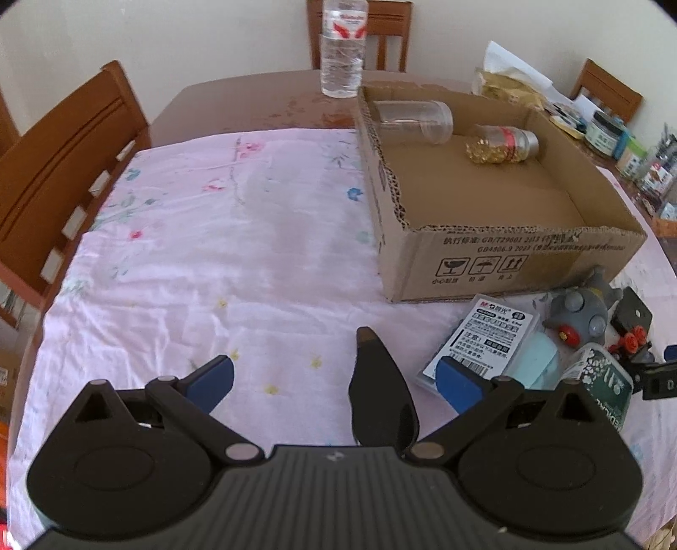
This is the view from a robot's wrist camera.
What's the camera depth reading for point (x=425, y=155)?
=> Around 32.0 cm.
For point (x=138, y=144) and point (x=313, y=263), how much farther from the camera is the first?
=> Around 13.9 cm.
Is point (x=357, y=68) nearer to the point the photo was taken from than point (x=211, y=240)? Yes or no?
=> No.
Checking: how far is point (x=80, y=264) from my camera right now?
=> Around 24.1 cm.
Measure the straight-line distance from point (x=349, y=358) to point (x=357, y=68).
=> Around 43.6 cm.
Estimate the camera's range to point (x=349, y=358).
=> Around 20.3 cm.
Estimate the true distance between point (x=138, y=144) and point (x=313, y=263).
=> Around 37.9 cm.
